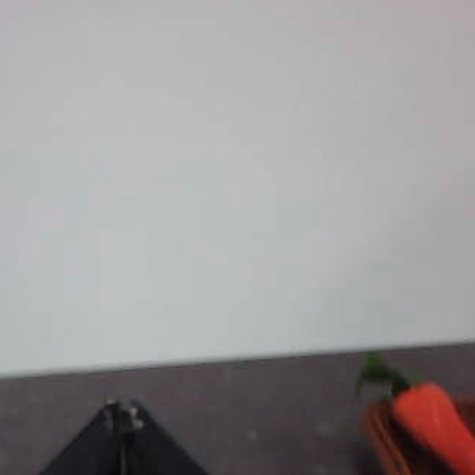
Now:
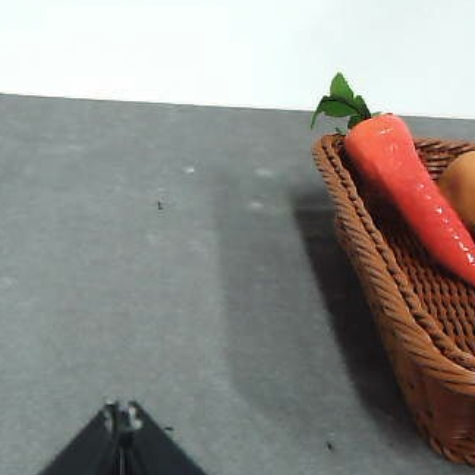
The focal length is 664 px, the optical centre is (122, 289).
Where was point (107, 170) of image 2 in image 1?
hidden
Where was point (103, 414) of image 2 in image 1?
on the gripper
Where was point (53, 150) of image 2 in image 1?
hidden
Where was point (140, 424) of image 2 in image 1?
on the gripper
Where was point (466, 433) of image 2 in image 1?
out of view
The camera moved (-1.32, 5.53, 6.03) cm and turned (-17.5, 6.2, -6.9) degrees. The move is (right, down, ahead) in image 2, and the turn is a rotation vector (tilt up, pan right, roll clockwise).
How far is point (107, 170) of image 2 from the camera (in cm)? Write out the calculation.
In image 1: hidden, so can't triangulate
Depth by eye ≈ 56.3 cm
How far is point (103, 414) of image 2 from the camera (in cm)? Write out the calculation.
In image 1: it moves with the camera, so can't triangulate
Depth by eye ≈ 12.4 cm
